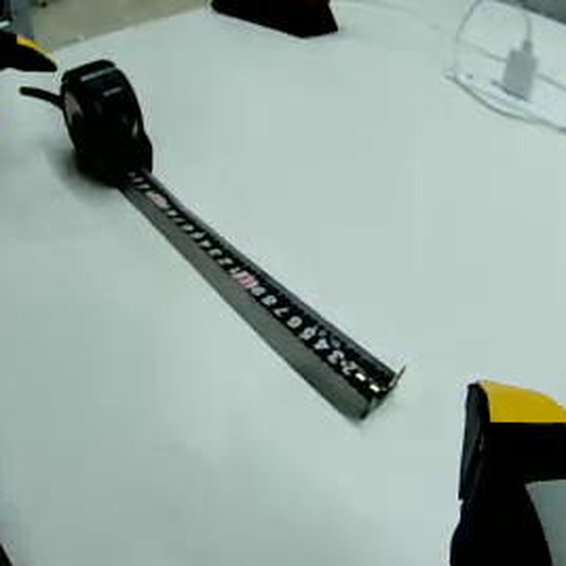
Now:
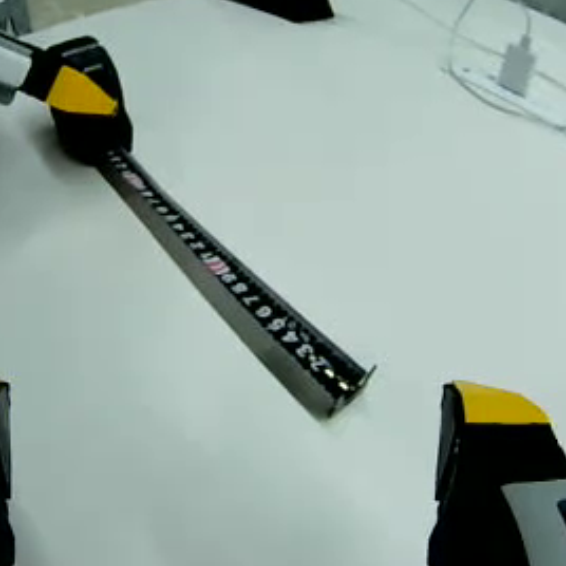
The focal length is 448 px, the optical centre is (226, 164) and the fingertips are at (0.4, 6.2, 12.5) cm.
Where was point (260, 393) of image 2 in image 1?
[288, 398]
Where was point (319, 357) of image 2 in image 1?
[350, 362]
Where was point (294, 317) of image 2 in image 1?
[324, 326]
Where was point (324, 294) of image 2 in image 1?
[350, 302]
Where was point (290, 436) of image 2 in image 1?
[318, 438]
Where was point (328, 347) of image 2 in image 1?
[358, 352]
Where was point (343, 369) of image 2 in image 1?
[373, 372]
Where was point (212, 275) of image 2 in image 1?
[241, 289]
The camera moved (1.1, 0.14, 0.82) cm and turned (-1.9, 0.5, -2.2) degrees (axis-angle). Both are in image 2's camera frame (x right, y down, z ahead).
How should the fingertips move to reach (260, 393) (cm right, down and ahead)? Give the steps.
Same point in image 1: (288, 398)
Lens distortion: too large to triangulate
Depth ≈ 18.7 cm
Right of the camera ≈ 1.6 cm
Down from the camera ≈ 10.6 cm
From the fingertips = (right, down, depth) − fingertips = (1.6, 10.6, 18.7) − (0.4, 6.2, 12.5) = (1.2, 4.4, 6.2) cm
Is that point where the fingertips would close? no
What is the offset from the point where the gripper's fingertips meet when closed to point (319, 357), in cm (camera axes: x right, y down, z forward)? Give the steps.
Same point in image 1: (350, 362)
Lens distortion: too large to triangulate
Depth ≈ 19.2 cm
Right of the camera ≈ 4.4 cm
Down from the camera ≈ 9.0 cm
From the fingertips = (right, down, depth) − fingertips = (4.4, 9.0, 19.2) − (0.4, 6.2, 12.5) = (4.0, 2.8, 6.7) cm
Is that point where the fingertips would close? no
